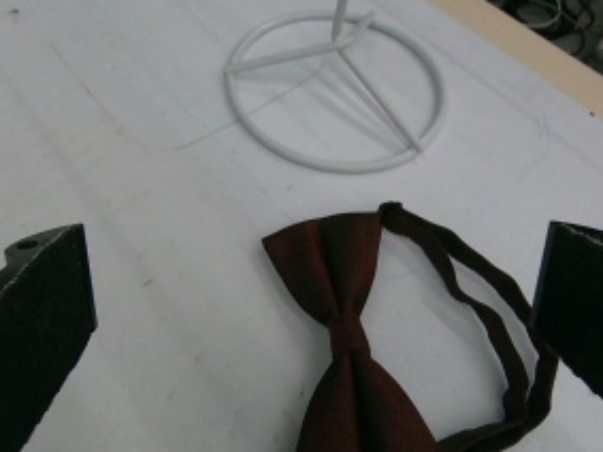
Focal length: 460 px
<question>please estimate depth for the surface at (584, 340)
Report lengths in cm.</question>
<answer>8.6 cm</answer>
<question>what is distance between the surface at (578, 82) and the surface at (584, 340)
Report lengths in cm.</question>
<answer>31.9 cm</answer>
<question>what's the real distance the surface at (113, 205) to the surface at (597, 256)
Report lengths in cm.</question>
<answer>20.6 cm</answer>
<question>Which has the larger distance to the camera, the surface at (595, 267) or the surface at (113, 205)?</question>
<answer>the surface at (113, 205)</answer>
